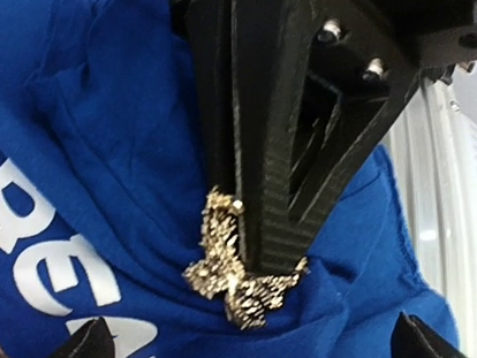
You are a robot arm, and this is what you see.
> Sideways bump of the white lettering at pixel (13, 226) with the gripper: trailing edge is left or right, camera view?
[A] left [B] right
B
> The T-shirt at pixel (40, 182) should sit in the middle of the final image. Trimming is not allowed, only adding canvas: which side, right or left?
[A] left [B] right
A
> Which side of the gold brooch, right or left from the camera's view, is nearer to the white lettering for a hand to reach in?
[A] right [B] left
B
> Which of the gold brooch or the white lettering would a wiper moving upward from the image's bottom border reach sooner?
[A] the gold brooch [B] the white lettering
A
